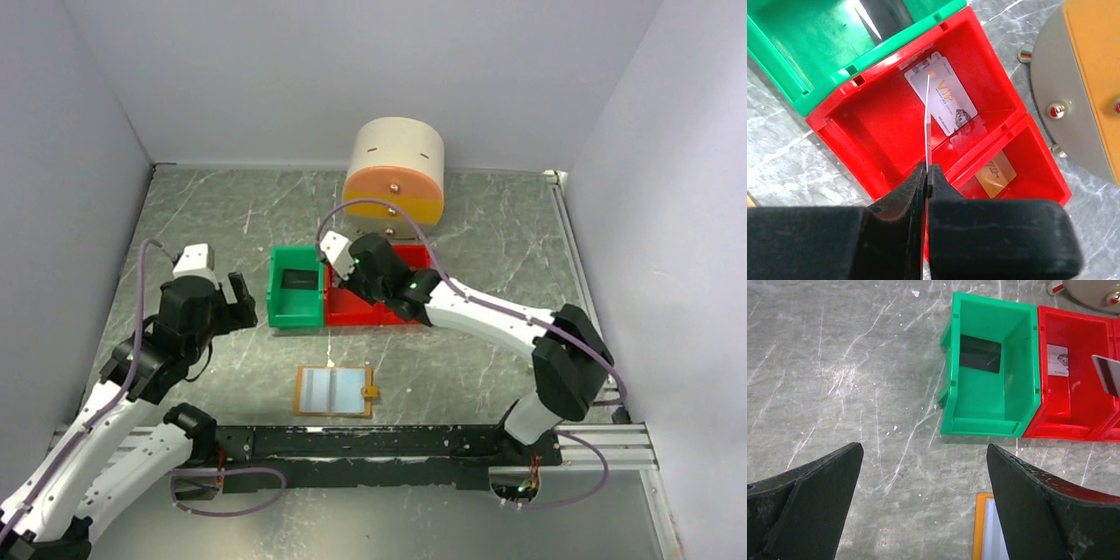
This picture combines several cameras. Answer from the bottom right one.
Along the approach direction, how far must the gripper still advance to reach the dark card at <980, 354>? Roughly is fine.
0.24 meters.
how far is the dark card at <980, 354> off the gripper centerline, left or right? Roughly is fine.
Right 0.07 meters.
